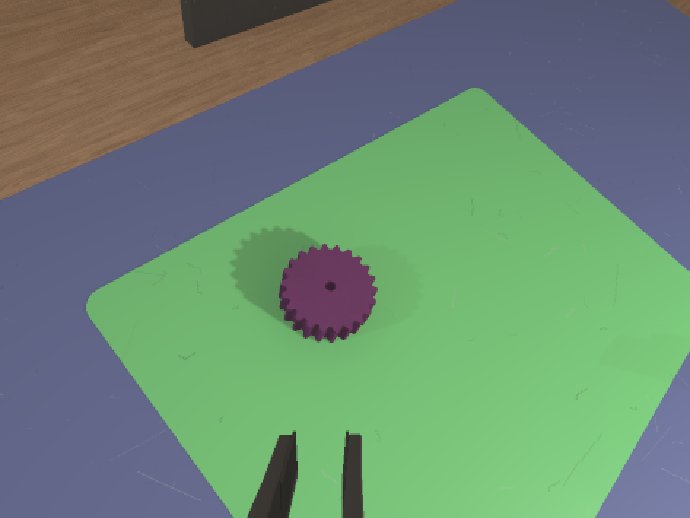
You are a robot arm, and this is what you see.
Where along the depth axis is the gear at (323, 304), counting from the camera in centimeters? about 22.8 centimeters
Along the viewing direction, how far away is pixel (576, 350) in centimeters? about 26.3 centimeters
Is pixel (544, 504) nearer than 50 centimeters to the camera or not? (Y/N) Y
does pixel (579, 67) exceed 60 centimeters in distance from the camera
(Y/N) N
